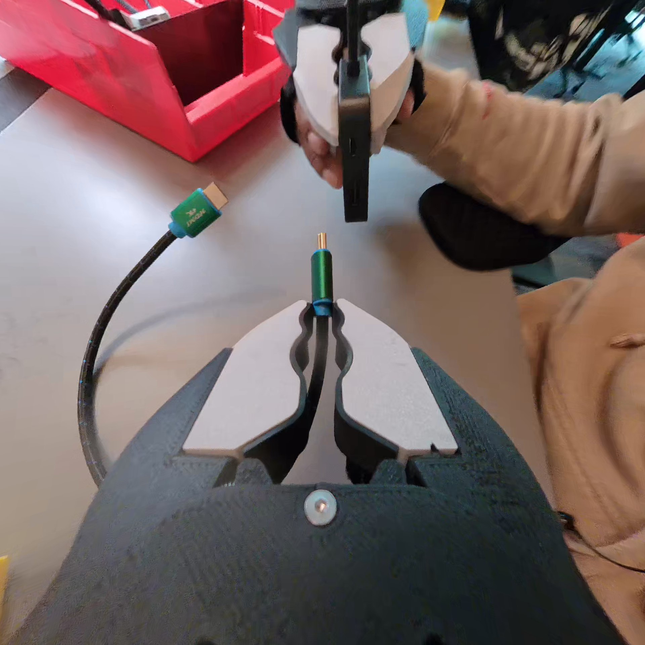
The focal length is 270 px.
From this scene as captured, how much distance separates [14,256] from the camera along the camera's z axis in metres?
0.22

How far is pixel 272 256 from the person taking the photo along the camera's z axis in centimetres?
26.9

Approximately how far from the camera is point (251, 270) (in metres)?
0.26

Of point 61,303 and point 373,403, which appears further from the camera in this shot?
point 61,303

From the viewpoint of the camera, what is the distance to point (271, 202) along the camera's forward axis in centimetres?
29.7

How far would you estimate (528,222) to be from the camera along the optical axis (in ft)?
1.09

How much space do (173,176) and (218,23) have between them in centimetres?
19.2

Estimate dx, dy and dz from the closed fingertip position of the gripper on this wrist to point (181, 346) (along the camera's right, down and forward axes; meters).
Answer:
(-0.112, 0.028, 0.072)

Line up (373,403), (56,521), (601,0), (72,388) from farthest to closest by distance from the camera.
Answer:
(601,0), (72,388), (56,521), (373,403)

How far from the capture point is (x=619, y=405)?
21.2 centimetres

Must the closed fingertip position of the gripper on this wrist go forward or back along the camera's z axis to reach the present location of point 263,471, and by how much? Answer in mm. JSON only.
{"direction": "back", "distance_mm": 86}

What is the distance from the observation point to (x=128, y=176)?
27.7cm

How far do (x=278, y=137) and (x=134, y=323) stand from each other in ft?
0.94

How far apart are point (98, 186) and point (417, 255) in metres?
0.33

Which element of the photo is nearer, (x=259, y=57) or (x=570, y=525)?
(x=570, y=525)

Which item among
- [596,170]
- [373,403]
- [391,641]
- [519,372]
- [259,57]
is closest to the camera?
[391,641]

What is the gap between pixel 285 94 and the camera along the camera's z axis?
0.604ft

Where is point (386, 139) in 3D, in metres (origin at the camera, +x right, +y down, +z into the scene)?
(0.067, -0.192, 0.285)

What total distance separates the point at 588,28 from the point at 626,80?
3.90 meters

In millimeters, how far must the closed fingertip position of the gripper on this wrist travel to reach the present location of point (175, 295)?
155

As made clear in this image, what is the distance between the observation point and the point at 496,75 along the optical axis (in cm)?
68.3

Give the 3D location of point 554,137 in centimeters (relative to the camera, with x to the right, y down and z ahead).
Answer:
(23.9, -19.0, 27.8)

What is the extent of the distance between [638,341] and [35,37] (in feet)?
2.00

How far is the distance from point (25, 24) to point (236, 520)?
1.468 ft

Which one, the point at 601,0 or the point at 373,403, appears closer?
the point at 373,403

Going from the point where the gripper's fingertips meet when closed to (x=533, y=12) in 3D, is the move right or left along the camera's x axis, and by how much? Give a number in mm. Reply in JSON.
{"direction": "right", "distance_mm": 470}

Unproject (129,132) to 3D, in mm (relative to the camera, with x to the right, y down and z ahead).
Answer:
(-215, -212, 302)
